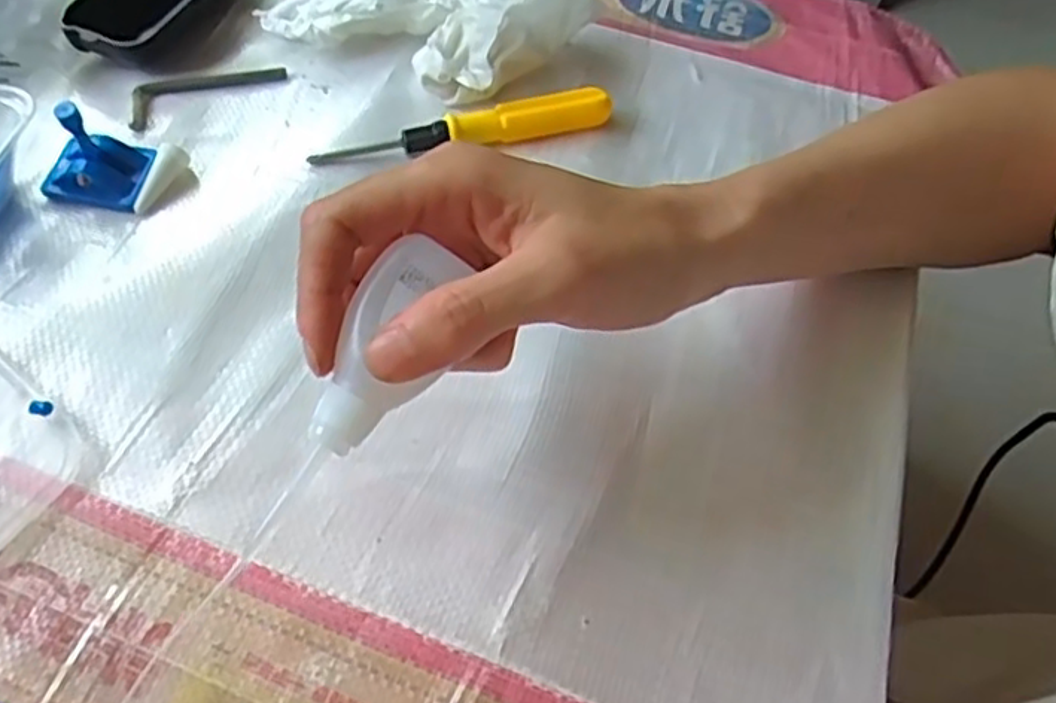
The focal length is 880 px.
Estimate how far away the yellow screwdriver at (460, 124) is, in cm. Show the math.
Opposite edges: (308, 163), (612, 103)
Physical size across the line of sight ≈ 14.6 cm
Size in the image = sqrt((612 - 308)^2 + (163 - 103)^2) = 310 px
Depth = focal length * physical size / size in the image = 880 * 14.6 / 310 = 41.4 cm
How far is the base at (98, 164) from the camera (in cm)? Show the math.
Opposite edges: (57, 104), (135, 212)
Physical size across the line of sight ≈ 5.8 cm
Size in the image = sqrt((135 - 57)^2 + (212 - 104)^2) = 133 px
Depth = focal length * physical size / size in the image = 880 * 5.8 / 133 = 38.4 cm
